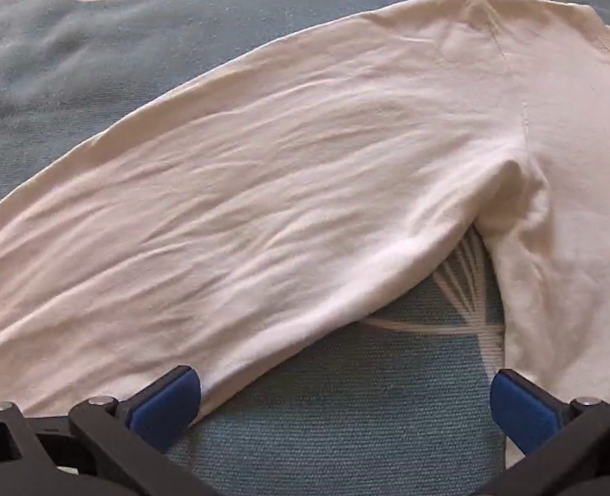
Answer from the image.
Measured in 3D, the distance from the point at (435, 17) to the point at (279, 238) is 16.4cm.
Measured from the camera, the point at (339, 317) is 15.5cm away.
In this image, the depth of the point at (364, 361) is roughly 15.6cm.
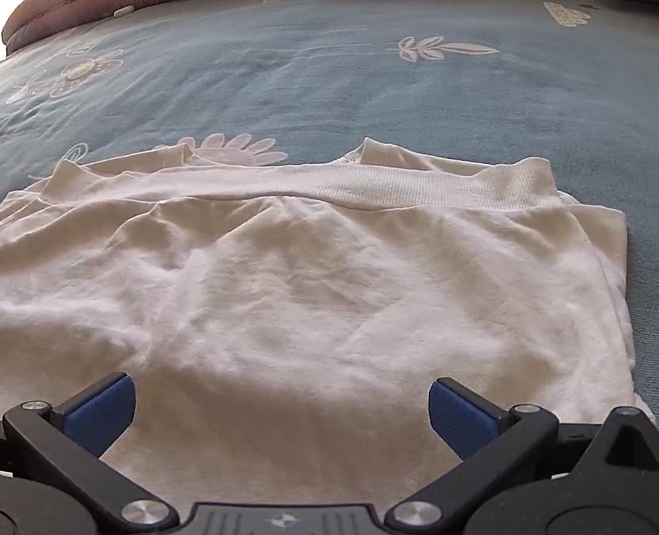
Measured in 3D, the distance from the point at (477, 240) to the point at (306, 231) is 8.5cm.
Measured from the camera, the point at (477, 240) is 21.5cm away.
In this image, the depth of the point at (80, 355) is roughly 20.1cm.
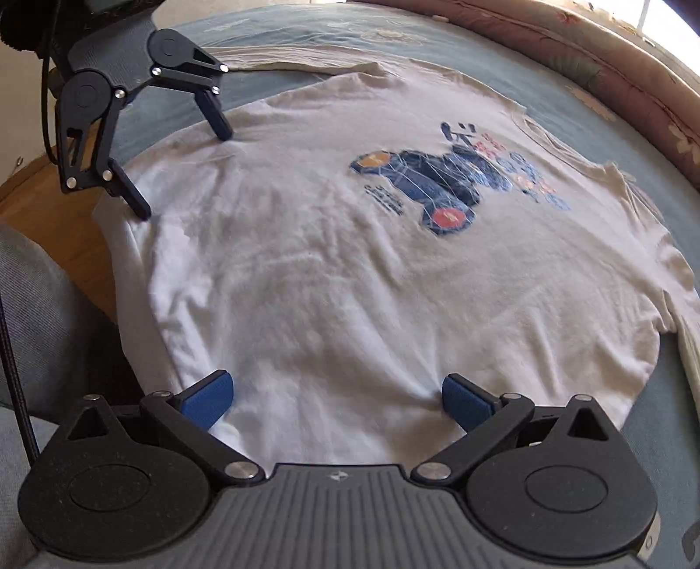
Measured in 3D, the distance from the point at (283, 357) to the point at (223, 328) is 3.5cm.
Measured from the camera, the point at (223, 328) is 15.9cm away.
In this image, the depth of the point at (283, 357) is roughly 15.4cm.
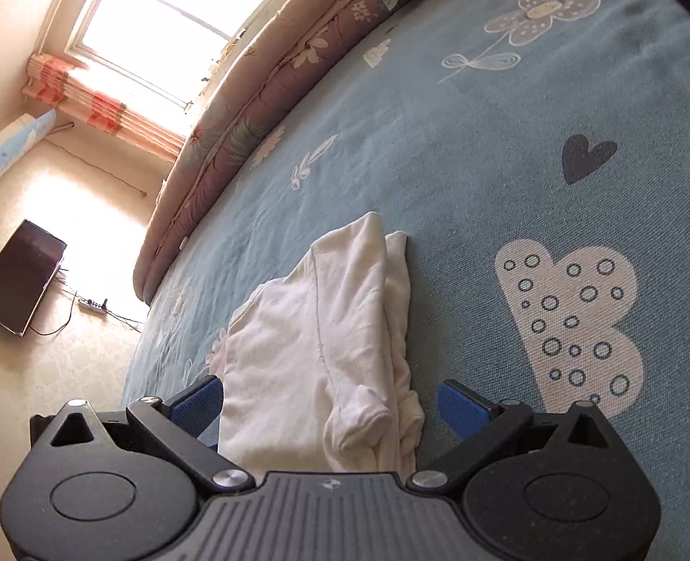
Measured in 3D, the distance from the point at (357, 344) to the point at (108, 315) is 217.3cm.
Measured from the camera, the point at (109, 249) is 197.5cm away.
In this image, the depth of the point at (75, 148) is roughly 204.3cm.
